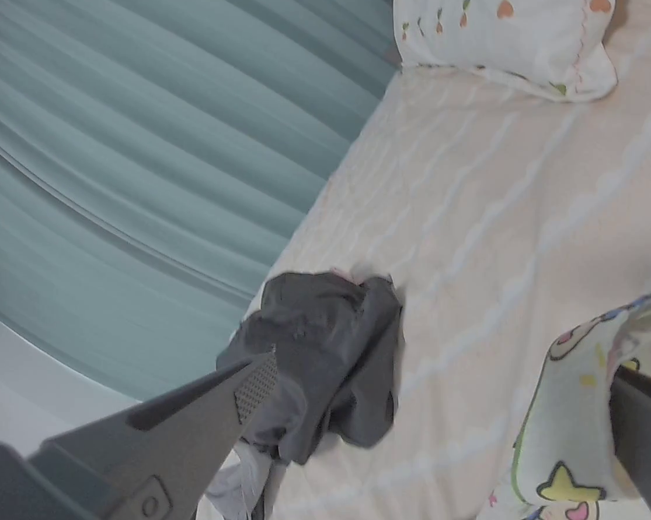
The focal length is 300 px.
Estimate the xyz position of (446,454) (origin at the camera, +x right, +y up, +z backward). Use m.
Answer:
(0.086, -0.159, -0.211)

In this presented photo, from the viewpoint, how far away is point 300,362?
11.74 inches

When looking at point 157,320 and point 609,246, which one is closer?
point 609,246

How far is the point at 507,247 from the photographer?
0.223 meters

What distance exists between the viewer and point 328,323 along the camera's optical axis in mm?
351

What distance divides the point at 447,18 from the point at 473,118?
7.36 inches

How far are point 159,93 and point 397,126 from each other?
41.14 inches

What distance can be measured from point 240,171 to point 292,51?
53.9 centimetres

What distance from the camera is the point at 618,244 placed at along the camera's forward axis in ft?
0.431

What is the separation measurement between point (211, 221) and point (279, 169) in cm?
41.3

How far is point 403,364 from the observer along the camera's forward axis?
0.301 metres

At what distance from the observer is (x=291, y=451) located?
0.930ft

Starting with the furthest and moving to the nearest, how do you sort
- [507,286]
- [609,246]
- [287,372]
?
[287,372], [507,286], [609,246]

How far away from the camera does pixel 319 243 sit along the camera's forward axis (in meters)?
0.775

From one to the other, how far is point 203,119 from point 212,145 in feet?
0.370

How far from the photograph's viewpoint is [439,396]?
241 millimetres

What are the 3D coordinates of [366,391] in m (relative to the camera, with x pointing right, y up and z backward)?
(0.035, -0.129, -0.290)

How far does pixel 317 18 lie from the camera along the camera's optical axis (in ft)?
3.176

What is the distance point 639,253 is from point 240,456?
58.4 centimetres

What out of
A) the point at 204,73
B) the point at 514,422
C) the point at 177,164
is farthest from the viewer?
the point at 177,164

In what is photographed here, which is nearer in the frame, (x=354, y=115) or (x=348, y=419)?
(x=348, y=419)

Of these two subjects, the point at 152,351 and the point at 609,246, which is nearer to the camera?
the point at 609,246

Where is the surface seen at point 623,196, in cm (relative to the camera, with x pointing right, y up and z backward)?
(19.3, 3.5, -13.3)
